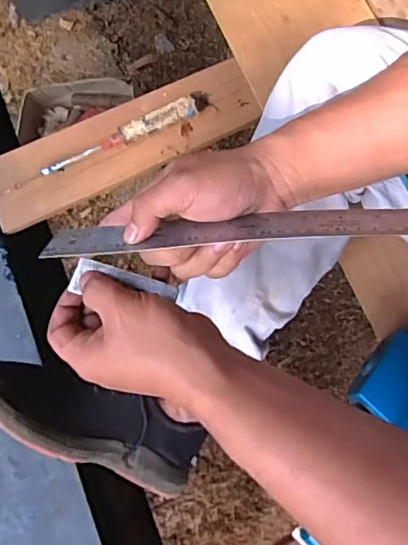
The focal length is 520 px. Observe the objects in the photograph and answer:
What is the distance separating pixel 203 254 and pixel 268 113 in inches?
6.74

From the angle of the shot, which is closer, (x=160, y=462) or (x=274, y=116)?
(x=274, y=116)

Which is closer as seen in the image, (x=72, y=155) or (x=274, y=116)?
(x=274, y=116)

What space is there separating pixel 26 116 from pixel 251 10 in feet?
3.586

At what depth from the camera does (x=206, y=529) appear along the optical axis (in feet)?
4.985

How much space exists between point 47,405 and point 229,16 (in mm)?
474

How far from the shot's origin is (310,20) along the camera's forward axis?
612 mm

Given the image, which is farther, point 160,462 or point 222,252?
point 160,462

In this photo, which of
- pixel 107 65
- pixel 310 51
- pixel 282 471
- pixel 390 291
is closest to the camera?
pixel 282 471

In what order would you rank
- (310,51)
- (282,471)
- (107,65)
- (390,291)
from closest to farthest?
(282,471)
(310,51)
(390,291)
(107,65)

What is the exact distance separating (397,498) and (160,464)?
327 millimetres

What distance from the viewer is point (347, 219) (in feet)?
1.136

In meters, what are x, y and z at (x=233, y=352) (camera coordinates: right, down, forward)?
(0.022, 0.049, 0.376)

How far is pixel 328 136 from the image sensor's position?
34.9 cm

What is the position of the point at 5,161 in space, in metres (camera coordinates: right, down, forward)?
(-0.238, -0.139, 0.636)

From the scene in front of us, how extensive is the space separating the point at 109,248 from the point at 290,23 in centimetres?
42.8

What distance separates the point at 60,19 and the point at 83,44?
0.119m

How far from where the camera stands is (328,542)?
1.068ft

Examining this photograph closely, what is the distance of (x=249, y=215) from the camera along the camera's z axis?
36.4 centimetres

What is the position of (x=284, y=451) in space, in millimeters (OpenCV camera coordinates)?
(49, 98, 334)

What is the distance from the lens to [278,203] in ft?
1.205

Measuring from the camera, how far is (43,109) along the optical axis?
1.535 m

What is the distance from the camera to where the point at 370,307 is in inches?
22.95
